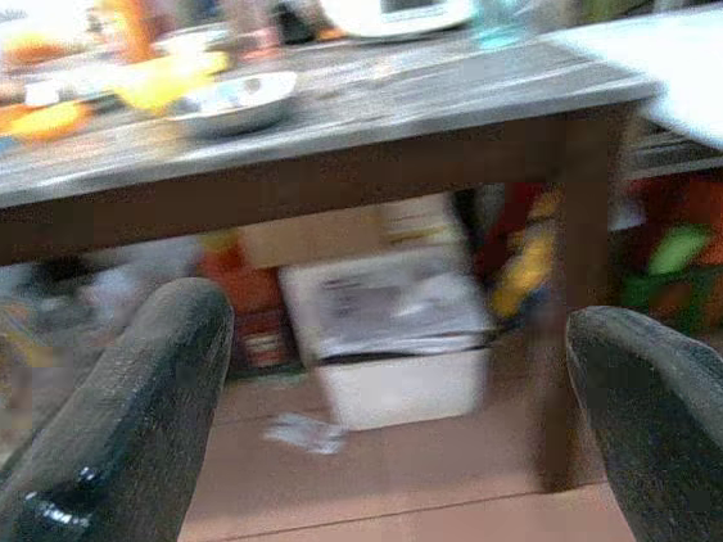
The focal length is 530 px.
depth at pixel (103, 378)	2.6 in.
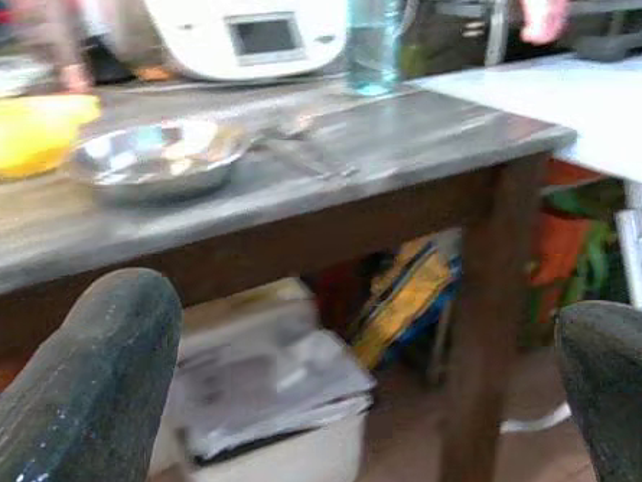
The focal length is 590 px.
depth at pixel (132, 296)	3.5 in.
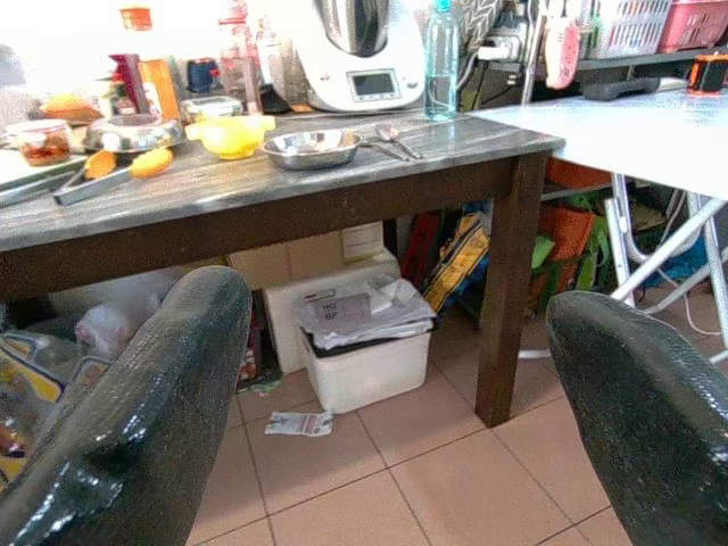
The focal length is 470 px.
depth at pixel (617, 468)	3.0 in.
